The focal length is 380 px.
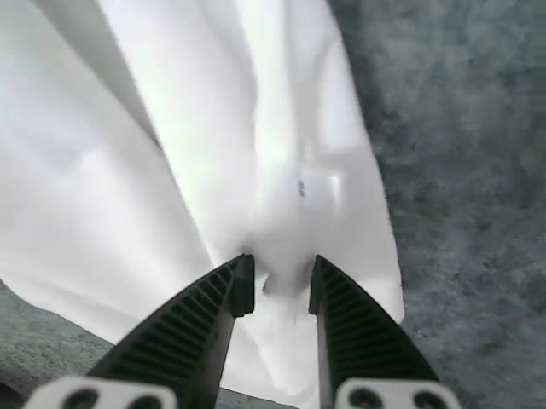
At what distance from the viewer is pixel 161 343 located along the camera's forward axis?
90mm

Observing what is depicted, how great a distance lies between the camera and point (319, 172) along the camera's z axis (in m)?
0.115

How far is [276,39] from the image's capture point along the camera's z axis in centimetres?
9.7

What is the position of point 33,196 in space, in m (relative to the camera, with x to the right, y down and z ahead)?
(-0.087, -0.003, 0.136)

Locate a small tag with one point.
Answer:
(300,187)

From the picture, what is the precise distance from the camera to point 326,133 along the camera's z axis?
10.8cm

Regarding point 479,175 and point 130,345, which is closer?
point 130,345

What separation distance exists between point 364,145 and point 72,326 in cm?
17.4

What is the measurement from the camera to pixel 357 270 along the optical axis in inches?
5.32

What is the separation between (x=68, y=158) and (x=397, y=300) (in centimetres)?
12.7

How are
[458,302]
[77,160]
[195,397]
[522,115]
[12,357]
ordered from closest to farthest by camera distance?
[195,397] → [522,115] → [77,160] → [458,302] → [12,357]

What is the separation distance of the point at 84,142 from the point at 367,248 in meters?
0.097

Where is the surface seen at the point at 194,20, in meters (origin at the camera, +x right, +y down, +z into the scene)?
(-0.023, -0.048, 0.100)

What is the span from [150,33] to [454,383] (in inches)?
7.61

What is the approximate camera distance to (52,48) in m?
0.109

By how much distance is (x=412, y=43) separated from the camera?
0.098m

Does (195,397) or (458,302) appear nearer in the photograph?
(195,397)

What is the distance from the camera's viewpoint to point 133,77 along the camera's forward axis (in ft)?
0.362
